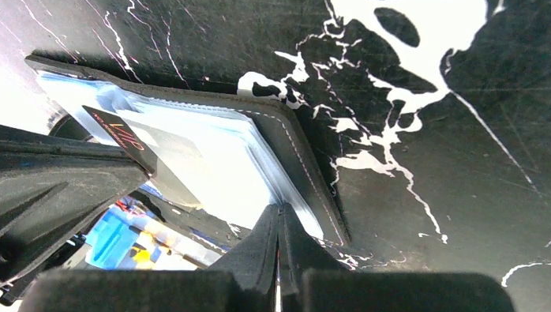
1. Give me the depth of the surface at [415, 88]. Answer in a sentence.
The surface at [415, 88] sits about 0.072 metres away.
2. Which of the two, the surface at [179, 87] or the surface at [355, 126], is further from the camera? Answer in a sentence.
The surface at [179, 87] is farther.
3. How far into the scene is the surface at [41, 110], counting from the camera? Tell me briefly.
Estimated at 0.272 metres.
4. From this vantage point, how far off is the surface at [426, 145]? Tell me briefly.
Somewhere near 0.084 metres.
5. the surface at [117, 134] vs the surface at [245, 32], which is further away
Tell me briefly.
Farther: the surface at [117, 134]
6. How far are the surface at [179, 87] and the surface at [355, 126] from each other? Answer in a sentence.
It's about 0.066 metres.
